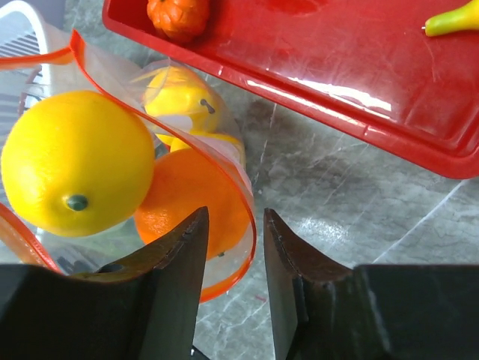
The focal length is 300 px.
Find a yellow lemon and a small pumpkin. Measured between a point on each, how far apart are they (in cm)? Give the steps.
Yellow lemon: at (78, 153), depth ≈ 11.3 cm
Small pumpkin: at (182, 19), depth ≈ 33.7 cm
Difference across the image ≈ 17.4 cm
Depth difference = 33.7 − 11.3 = 22.4 cm
Total distance = √(difference across the image² + depth difference²) = √(17.4² + 22.4²) = 28.4 cm
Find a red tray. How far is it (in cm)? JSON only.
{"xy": [352, 64], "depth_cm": 28.1}
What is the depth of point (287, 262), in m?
0.080
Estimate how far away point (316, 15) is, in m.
0.296
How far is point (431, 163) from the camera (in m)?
0.189
